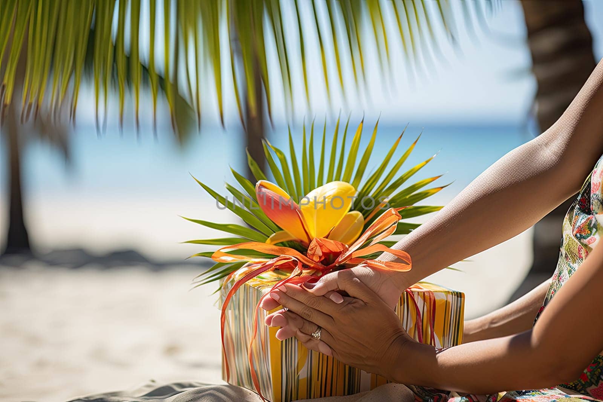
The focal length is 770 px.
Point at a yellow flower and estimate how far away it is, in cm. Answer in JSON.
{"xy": [311, 213], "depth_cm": 90.2}
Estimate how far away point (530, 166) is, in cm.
92.5
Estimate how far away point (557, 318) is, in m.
0.75
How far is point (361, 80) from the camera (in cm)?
107.8
